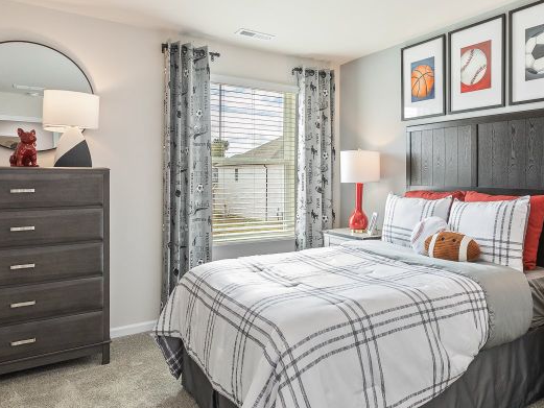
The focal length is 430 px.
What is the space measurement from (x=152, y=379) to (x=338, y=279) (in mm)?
1479

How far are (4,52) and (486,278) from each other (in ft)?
11.4

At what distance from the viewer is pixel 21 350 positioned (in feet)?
9.77

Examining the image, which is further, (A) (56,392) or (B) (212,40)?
(B) (212,40)

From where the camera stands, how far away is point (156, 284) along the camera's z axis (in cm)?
390

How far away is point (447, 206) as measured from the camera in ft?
9.66

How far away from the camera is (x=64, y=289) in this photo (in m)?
3.07

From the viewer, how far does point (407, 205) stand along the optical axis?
125 inches

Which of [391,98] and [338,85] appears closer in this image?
[391,98]

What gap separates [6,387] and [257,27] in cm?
304

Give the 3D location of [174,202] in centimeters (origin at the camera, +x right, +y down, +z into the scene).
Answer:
(-80, -2, 381)

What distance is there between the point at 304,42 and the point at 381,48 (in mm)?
761

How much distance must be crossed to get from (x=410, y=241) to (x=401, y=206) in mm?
337

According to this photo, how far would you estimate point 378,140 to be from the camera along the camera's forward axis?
13.7ft

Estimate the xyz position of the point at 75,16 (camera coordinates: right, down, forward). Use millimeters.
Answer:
(-1477, -1441, 3458)

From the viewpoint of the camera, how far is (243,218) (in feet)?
14.2

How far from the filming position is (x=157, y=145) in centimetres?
383

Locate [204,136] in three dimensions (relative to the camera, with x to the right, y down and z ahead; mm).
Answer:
(-579, -602, 3895)

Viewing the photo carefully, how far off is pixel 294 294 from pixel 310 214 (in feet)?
8.28

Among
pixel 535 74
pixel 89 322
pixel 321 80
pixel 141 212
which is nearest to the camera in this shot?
pixel 535 74

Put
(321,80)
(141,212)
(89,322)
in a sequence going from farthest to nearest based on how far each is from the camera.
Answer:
(321,80) → (141,212) → (89,322)

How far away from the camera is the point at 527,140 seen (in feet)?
8.93

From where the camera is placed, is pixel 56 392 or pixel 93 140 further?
pixel 93 140
